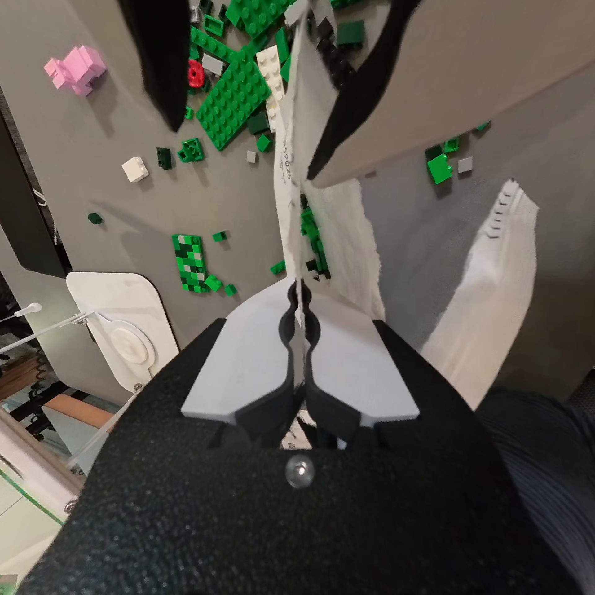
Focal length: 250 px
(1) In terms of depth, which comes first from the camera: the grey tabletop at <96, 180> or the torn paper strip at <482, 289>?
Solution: the torn paper strip
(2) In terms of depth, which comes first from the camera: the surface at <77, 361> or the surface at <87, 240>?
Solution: the surface at <87, 240>
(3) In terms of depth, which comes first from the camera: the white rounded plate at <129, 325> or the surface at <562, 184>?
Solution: the surface at <562, 184>
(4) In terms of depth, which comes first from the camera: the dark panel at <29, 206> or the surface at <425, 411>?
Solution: the surface at <425, 411>
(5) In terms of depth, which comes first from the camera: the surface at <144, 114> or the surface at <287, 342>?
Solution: the surface at <287, 342>
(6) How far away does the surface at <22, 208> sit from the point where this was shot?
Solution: 33 cm
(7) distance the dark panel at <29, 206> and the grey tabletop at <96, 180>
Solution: 14 cm
